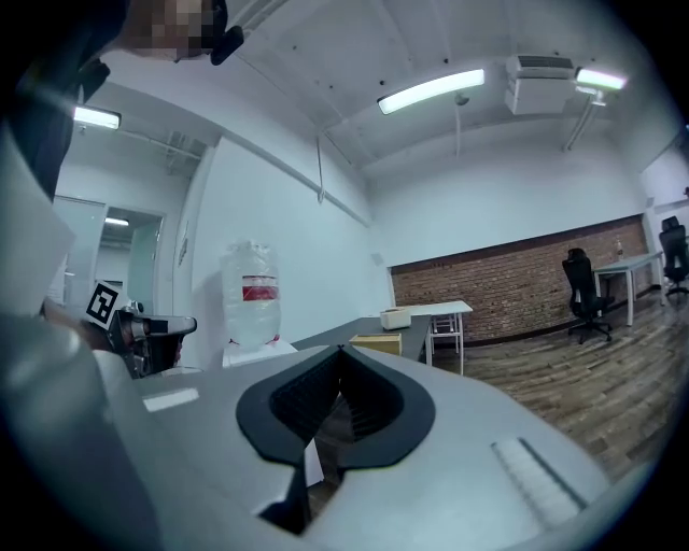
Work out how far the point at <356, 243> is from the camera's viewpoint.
The depth is 2.13 meters.
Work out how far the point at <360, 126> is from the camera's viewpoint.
Close to 1.81 meters.
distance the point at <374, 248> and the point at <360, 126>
Best guess: 1.83 meters.
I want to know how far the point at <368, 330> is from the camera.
1.17 meters or so.
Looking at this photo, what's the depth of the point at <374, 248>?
Approximately 2.60 meters.
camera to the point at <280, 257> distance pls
Somewhere near 1.06 meters.
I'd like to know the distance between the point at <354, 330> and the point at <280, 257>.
It's about 0.77 meters.
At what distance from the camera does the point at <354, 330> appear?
Around 1.21 meters.
